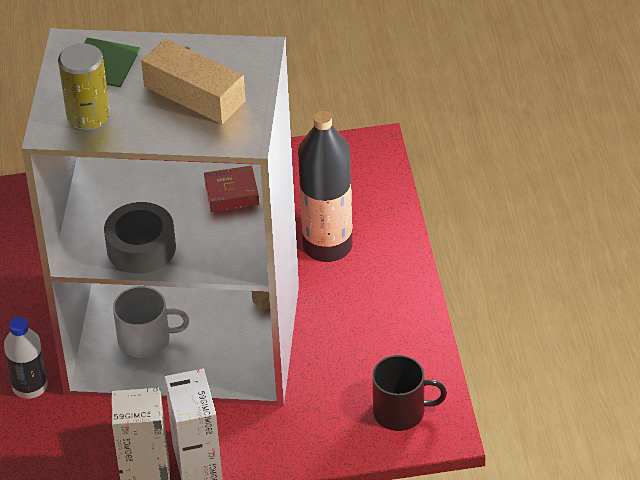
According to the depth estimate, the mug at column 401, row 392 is 3.99 meters from the camera.
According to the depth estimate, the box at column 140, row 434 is 3.74 meters from the camera.
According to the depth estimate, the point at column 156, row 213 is 3.81 meters from the camera.
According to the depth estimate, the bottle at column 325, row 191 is 4.07 meters from the camera.
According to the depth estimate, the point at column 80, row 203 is 3.90 meters from the camera.
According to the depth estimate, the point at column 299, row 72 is 5.56 meters from the camera.
